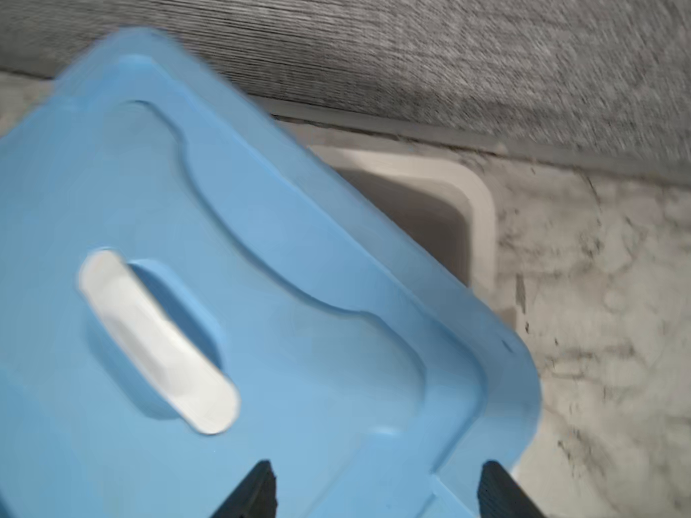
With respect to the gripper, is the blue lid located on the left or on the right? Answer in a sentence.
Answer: I'd say left.
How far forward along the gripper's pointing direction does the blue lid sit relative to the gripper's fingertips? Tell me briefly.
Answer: Approx. 4.4 centimeters.
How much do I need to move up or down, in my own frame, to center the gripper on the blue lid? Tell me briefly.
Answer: 6.3 centimeters down in the wrist view.
